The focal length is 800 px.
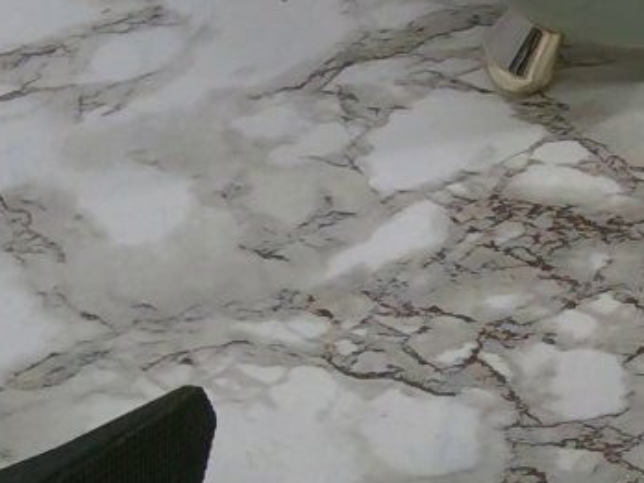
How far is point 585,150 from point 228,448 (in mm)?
141

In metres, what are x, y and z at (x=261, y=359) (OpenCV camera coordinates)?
(-0.016, 0.033, 0.229)

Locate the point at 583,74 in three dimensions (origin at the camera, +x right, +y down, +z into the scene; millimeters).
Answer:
(90, -57, 268)

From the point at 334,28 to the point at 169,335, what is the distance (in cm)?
13.3

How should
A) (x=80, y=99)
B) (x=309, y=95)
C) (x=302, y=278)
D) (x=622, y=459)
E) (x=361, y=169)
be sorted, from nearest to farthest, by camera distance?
(x=622, y=459)
(x=302, y=278)
(x=361, y=169)
(x=309, y=95)
(x=80, y=99)

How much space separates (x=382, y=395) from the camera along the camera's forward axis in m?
0.21

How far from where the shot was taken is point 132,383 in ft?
0.77

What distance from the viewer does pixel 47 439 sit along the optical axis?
229mm

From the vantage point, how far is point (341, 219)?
9.95 inches

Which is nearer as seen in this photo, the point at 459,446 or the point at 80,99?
the point at 459,446

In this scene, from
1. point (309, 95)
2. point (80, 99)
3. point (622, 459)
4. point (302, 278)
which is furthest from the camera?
point (80, 99)

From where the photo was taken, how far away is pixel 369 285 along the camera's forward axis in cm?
23.6

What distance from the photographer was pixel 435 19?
299 millimetres

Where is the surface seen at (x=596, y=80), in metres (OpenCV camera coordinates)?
(0.093, -0.055, 0.266)

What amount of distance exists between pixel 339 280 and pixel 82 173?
0.10 m

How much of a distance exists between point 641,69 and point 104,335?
192 millimetres

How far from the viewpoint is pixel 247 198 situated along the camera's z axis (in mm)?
265

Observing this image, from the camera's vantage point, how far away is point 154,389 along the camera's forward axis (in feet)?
0.76

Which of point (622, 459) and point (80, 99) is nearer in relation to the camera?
point (622, 459)

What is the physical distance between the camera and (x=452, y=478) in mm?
196

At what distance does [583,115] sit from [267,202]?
0.349 ft

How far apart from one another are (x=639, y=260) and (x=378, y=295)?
77mm

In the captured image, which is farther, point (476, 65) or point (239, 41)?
point (239, 41)
